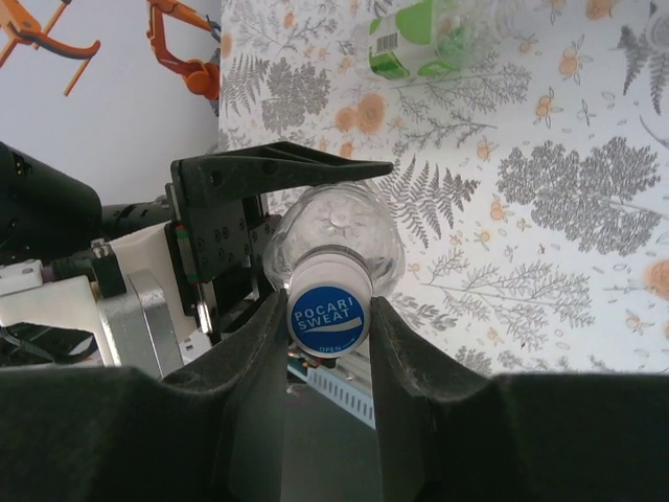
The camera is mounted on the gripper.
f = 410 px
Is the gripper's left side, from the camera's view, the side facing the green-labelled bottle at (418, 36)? no
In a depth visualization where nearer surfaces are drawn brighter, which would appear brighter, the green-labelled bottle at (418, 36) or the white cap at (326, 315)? the white cap
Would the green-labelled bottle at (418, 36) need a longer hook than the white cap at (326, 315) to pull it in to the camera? yes
